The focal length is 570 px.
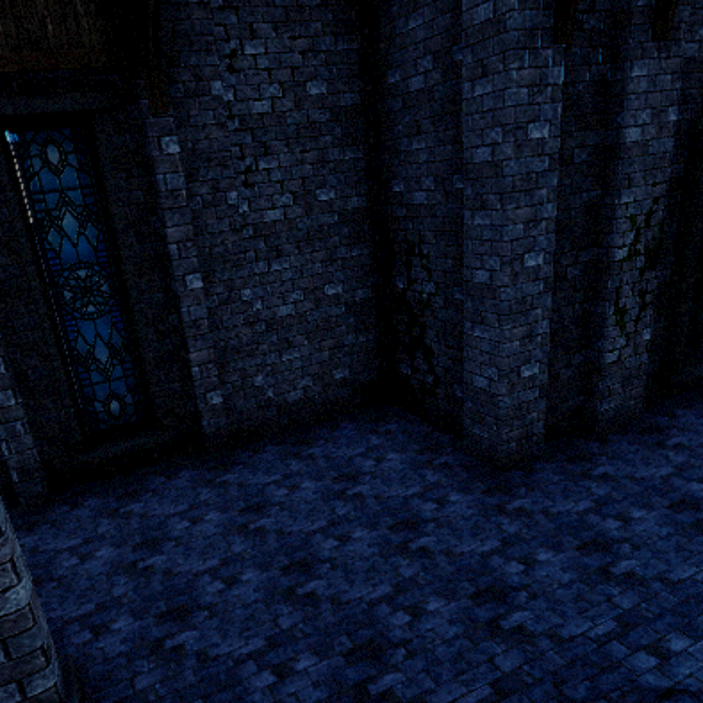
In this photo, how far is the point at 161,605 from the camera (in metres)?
5.95

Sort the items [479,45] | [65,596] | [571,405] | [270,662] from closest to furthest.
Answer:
[270,662] → [65,596] → [479,45] → [571,405]

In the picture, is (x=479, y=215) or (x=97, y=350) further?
(x=97, y=350)

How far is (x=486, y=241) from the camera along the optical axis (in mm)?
7733

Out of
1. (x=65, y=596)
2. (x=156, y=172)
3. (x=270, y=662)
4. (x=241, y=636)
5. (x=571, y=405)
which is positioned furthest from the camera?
(x=571, y=405)

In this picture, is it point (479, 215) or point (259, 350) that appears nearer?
point (479, 215)

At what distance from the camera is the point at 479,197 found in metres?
7.69

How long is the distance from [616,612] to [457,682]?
1819 millimetres

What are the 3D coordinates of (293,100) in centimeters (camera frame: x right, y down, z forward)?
(-95, -379, 904)

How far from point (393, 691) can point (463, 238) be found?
5.97 m

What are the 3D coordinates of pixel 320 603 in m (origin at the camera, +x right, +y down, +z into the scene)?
(-0.35, 2.71, 5.91)

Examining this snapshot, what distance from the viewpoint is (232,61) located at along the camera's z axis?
27.8 feet

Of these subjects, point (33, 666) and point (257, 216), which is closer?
point (33, 666)

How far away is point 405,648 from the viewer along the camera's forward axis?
5.30 m

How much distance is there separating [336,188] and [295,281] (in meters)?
1.64

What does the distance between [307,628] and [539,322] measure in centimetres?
496

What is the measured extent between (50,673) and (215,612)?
1.99 metres

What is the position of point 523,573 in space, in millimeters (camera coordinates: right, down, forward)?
(1827, 2426, 6276)

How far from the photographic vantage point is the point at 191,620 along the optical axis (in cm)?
572

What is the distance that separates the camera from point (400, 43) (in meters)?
8.84

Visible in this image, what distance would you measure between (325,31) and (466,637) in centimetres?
852

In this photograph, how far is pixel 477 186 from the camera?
7.68 m

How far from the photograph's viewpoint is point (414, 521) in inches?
287
